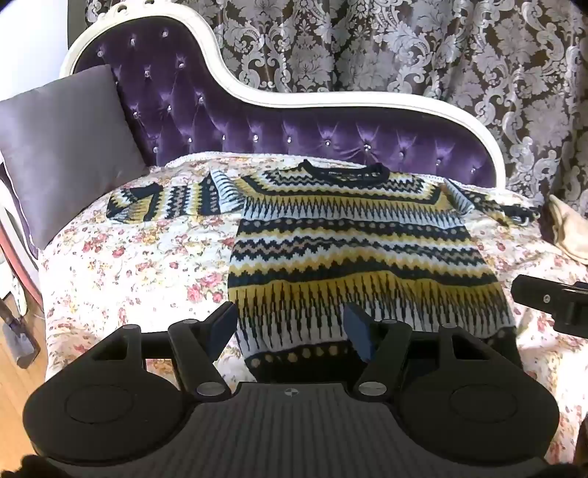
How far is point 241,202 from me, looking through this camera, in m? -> I'd estimate 0.448 m.
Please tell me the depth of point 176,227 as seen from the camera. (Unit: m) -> Point 176,227 sits about 0.409 m away.
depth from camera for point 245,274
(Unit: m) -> It's 0.330 m away.
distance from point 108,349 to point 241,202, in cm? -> Roughly 39.3 cm.
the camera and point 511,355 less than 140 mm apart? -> No
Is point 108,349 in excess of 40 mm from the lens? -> Yes
